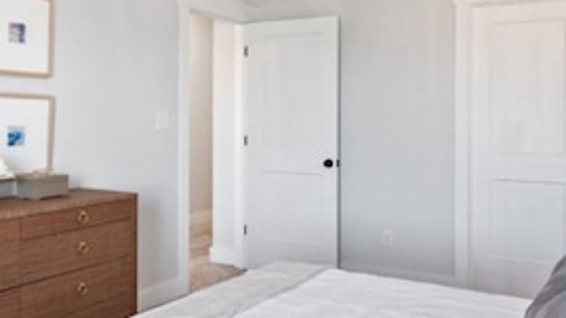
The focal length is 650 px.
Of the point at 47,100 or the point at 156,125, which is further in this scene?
the point at 156,125

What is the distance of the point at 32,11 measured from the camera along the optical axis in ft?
10.8

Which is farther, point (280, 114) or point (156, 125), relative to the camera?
point (280, 114)

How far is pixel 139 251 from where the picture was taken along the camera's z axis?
159 inches

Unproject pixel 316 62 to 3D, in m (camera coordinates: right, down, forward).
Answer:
(0.24, -0.72, 4.90)

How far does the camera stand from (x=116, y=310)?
125 inches

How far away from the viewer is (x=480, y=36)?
14.6ft

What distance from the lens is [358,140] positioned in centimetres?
484

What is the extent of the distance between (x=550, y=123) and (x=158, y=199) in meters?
2.56

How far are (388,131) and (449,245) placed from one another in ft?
2.98

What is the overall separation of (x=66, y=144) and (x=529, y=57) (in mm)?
2940

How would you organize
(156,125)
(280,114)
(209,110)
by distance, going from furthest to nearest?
1. (209,110)
2. (280,114)
3. (156,125)

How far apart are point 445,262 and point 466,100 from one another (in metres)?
1.12

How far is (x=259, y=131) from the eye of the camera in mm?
5155

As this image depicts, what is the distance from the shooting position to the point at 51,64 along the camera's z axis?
3.41m

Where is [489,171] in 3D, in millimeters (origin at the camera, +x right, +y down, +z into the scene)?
(1366, 91, 4411)

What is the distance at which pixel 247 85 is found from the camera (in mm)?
5196

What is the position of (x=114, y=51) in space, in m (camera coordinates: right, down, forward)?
(-1.01, -0.63, 3.85)

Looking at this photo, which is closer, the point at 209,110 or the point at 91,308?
the point at 91,308

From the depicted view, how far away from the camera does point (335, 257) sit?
4876 millimetres

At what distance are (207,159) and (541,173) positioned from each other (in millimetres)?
3966

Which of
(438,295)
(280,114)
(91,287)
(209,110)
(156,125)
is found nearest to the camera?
(438,295)

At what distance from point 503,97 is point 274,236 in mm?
1966
